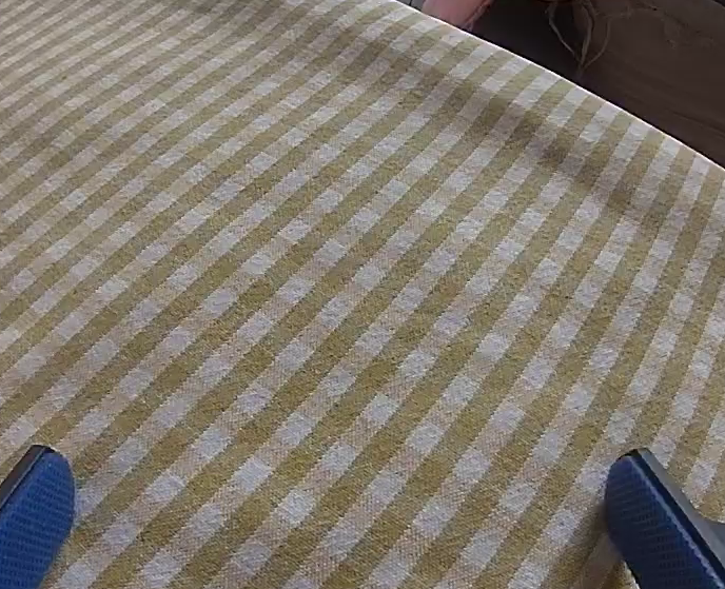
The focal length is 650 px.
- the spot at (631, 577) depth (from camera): 11 cm.
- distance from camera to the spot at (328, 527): 11 cm.
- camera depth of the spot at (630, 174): 16 cm.
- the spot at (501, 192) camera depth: 16 cm.
